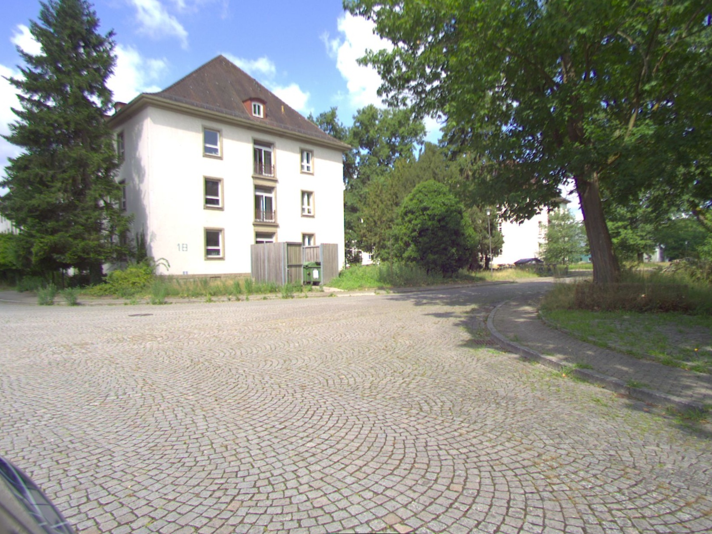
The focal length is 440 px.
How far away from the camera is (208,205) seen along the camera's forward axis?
3175 centimetres

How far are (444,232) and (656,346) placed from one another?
22761 mm

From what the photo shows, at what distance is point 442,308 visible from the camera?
15168mm

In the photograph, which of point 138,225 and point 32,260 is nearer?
point 32,260

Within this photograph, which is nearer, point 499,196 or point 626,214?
point 499,196

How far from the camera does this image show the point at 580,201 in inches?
627

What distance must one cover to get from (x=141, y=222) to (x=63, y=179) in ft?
17.7

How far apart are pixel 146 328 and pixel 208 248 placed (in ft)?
77.5

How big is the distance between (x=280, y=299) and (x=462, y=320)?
1180 centimetres

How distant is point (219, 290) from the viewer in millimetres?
23298

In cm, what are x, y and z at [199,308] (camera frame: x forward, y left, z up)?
(1783, 615, -159)

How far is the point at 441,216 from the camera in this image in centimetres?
2896

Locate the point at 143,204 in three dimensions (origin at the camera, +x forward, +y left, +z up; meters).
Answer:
(29.78, 13.87, 4.01)

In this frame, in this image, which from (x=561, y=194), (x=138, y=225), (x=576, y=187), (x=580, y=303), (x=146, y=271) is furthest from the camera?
(x=138, y=225)

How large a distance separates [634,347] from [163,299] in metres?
19.8

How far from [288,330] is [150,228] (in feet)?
73.2

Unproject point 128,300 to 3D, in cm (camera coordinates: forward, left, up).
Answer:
(2347, 1168, -166)

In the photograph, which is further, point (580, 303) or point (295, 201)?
point (295, 201)

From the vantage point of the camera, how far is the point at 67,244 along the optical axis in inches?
986

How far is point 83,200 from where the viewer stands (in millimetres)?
29698

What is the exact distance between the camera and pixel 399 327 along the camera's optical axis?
10636 millimetres

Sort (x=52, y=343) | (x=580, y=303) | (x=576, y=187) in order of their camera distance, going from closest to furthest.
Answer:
(x=52, y=343) < (x=580, y=303) < (x=576, y=187)

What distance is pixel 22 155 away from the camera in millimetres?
25400
